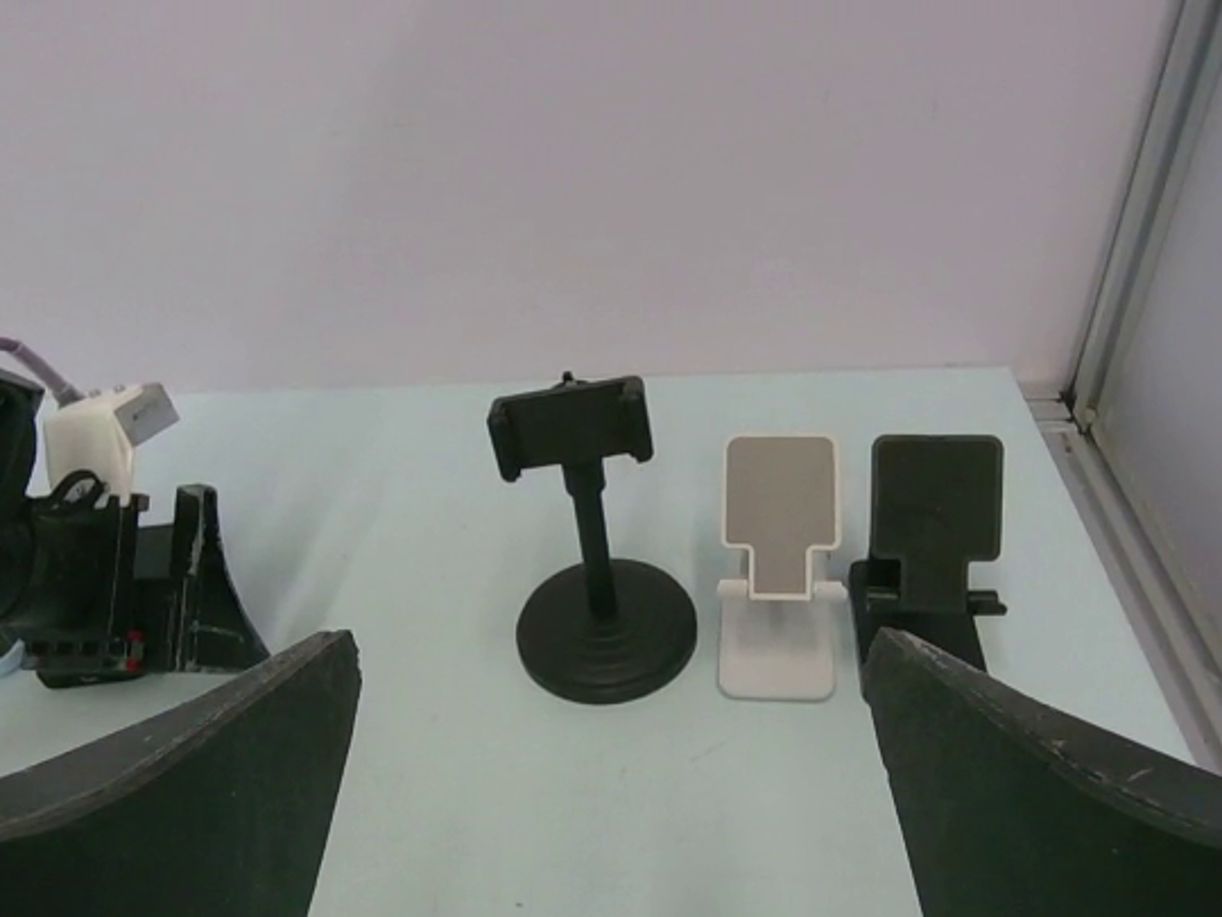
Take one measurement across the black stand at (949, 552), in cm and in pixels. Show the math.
True size ≈ 6.7 cm
Endpoints: (870, 552), (999, 552)
Apparent size = 999 − 870 = 129 px
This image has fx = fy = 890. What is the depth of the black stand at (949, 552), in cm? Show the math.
Depth = focal length × true size / apparent size = 890 × 6.7 / 129 = 46.2 cm
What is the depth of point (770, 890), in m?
0.421
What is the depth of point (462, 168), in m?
0.675
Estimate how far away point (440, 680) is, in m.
0.537
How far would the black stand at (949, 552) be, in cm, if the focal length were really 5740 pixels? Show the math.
Depth = focal length × true size / apparent size = 5740 × 6.7 / 129 = 298.1 cm
